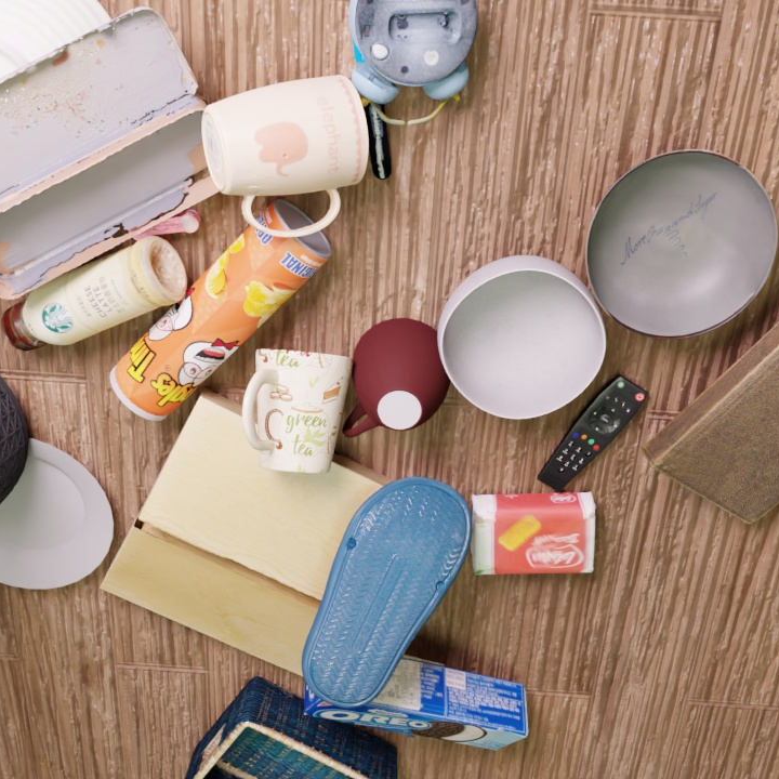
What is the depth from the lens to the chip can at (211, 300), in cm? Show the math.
Edge pixels: (310, 220), (125, 405)
Physical size parallel to the image plane ≈ 21.6 cm
Apparent size = √((310 - 125)² + (405 - 220)²) = 262 px
Focal length ≈ 990 px
Depth = focal length · physical size / apparent size = 990 · 21.6 / 262 = 81.6 cm
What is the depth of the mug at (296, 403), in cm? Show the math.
Edge pixels: (296, 350), (296, 472)
Physical size parallel to the image plane ≈ 10.0 cm
Apparent size = 472 - 350 = 122 px
Depth = focal length · physical size / apparent size = 990 · 10.0 / 122 = 81.1 cm
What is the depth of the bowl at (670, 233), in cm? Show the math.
Edge pixels: (586, 244), (777, 244)
Physical size parallel to the image plane ≈ 15.0 cm
Apparent size = 777 - 586 = 191 px
Depth = focal length · physical size / apparent size = 990 · 15.0 / 191 = 77.7 cm
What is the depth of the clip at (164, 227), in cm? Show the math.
Edge pixels: (133, 238), (196, 211)
Physical size parallel to the image plane ≈ 5.6 cm
Apparent size = √((196 - 133)² + (238 - 211)²) = 69 px
Depth = focal length · physical size / apparent size = 990 · 5.6 / 69 = 80.3 cm
